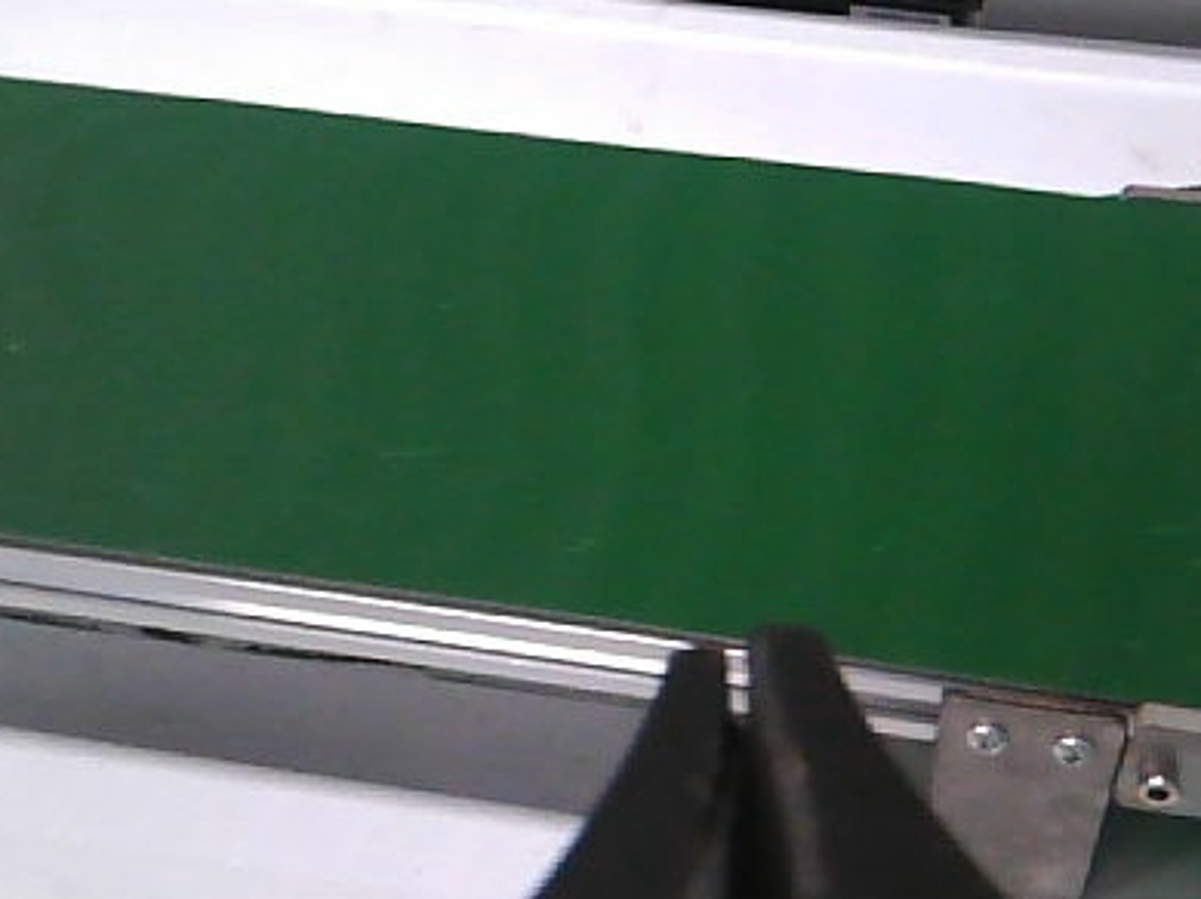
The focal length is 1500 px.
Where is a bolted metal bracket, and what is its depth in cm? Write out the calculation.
Pixel: (1027, 765)
Endpoints: (933, 784), (1106, 809)
Size in the image = √((1106 - 933)² + (809 - 784)²) = 175 px
Real size ≈ 3.4 cm
Distance from the camera = focal length · real size / size in the image = 1500 · 3.4 / 175 = 29.1 cm
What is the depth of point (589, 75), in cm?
52.2
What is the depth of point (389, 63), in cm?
53.0
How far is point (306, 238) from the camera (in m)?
0.37
